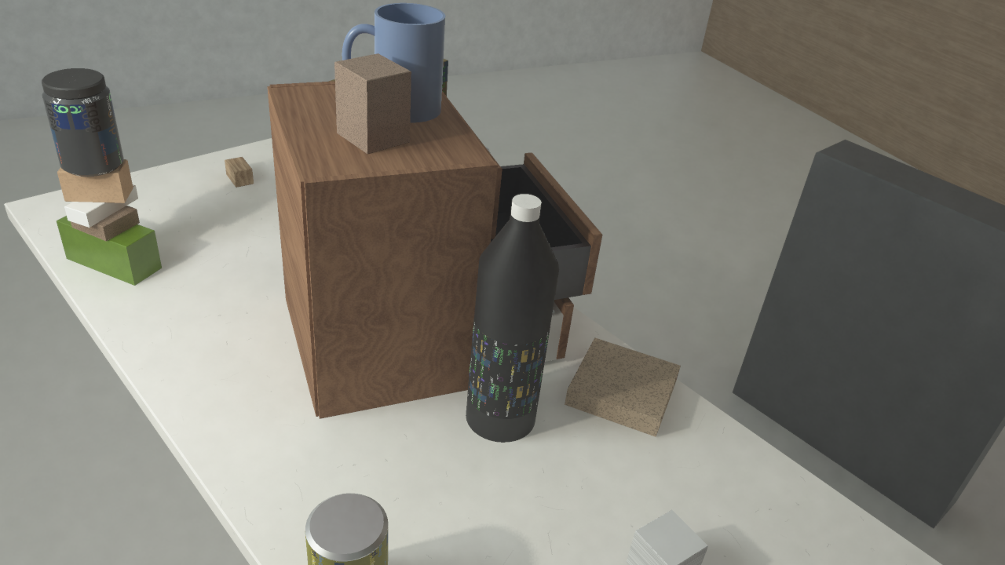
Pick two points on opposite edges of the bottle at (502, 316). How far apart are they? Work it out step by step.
Real size: about 8.5 cm
Edge pixels: (474, 314), (550, 321)
Apparent size = sqrt((550 - 474)^2 + (321 - 314)^2) = 76 px
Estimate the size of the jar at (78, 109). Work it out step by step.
Real size: about 14.0 cm
Edge pixels: (70, 68), (93, 176)
Apparent size = sqrt((93 - 70)^2 + (176 - 68)^2) = 110 px
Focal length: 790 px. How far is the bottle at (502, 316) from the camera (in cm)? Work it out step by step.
Distance = focal length * real size / apparent size = 790 * 8.5 / 76 = 88.4 cm
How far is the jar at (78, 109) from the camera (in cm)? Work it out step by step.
Distance = focal length * real size / apparent size = 790 * 14.0 / 110 = 100.5 cm
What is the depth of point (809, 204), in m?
2.029
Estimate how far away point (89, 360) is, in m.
2.309
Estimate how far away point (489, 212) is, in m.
0.881
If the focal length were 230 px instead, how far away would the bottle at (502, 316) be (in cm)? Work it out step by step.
Distance = focal length * real size / apparent size = 230 * 8.5 / 76 = 25.7 cm
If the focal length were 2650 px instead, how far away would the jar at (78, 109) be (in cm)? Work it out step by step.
Distance = focal length * real size / apparent size = 2650 * 14.0 / 110 = 337.3 cm
